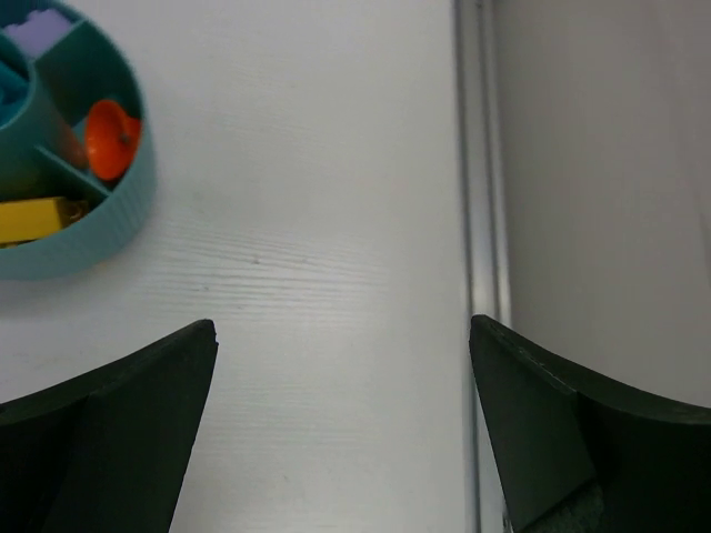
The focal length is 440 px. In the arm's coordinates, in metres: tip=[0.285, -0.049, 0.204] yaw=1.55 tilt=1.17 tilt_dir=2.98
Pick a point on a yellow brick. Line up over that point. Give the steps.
Yellow brick: pixel (31, 220)
Going straight down, the gripper lands at: (272, 362)
Error right in the picture ≈ -0.135 m
Error up in the picture ≈ 0.063 m
Picture right, in the arm's axes = (cos(yaw), sin(yaw)) = (cos(1.55), sin(1.55)) = (0.021, 1.000)
Picture up, in the arm's axes = (-sin(yaw), cos(yaw)) = (-1.000, 0.021)
Move = error right × picture right + error up × picture up = -0.135 × (0.021, 1.000) + 0.063 × (-1.000, 0.021) = (-0.066, -0.134) m
New position = tip + move = (0.285, -0.049) + (-0.066, -0.134) = (0.219, -0.183) m
Distance to move = √((-0.066)² + (-0.134)²) = 0.149 m
Lined up before moving (within 0.02 m)? 0.149 ≥ 0.02, so no
